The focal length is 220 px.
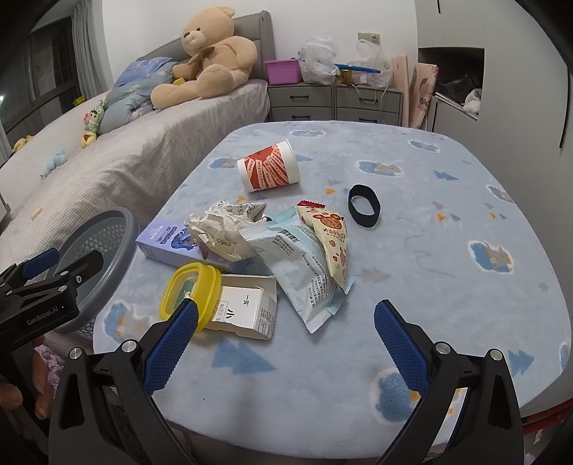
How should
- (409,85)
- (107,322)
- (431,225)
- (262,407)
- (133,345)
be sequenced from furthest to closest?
1. (409,85)
2. (431,225)
3. (107,322)
4. (262,407)
5. (133,345)

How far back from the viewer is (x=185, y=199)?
1.128 feet

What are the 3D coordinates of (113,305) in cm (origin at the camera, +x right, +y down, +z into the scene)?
(-21.9, 8.3, 20.5)

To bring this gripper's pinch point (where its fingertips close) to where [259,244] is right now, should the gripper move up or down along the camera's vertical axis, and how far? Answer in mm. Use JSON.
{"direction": "up", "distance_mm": 33}

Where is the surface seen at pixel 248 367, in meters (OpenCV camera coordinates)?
(-0.032, 0.107, 0.161)

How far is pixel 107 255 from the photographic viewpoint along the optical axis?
14.90 inches

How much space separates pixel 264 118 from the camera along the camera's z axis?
50.92 inches

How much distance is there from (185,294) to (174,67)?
1.881 metres

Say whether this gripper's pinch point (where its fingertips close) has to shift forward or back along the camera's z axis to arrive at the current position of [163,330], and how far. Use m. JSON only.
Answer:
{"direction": "back", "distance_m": 0.052}

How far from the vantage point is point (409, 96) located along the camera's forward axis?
1100 mm

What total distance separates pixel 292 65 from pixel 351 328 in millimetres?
1558

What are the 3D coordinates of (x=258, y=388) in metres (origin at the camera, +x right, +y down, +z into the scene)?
(-0.023, 0.120, 0.147)

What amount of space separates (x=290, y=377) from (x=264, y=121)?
1.462 metres

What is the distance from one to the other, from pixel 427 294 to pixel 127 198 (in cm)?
68.1

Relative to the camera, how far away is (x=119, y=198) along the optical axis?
1.506 ft

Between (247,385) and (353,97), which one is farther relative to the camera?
(353,97)

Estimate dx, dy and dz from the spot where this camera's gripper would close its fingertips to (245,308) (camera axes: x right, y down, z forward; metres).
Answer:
(-0.035, 0.020, 0.042)

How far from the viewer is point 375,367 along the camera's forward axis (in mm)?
149

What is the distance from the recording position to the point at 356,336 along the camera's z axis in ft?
0.561

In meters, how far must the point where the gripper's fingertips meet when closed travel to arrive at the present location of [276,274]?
0.067

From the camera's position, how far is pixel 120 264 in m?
0.235

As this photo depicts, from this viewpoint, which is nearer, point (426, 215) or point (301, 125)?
point (426, 215)

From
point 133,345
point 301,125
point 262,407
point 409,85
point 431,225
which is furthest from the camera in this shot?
point 409,85

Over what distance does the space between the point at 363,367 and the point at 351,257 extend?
118mm

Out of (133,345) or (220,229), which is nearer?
(133,345)

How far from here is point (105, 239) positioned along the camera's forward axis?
0.364 meters

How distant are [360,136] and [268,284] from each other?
44.3 cm
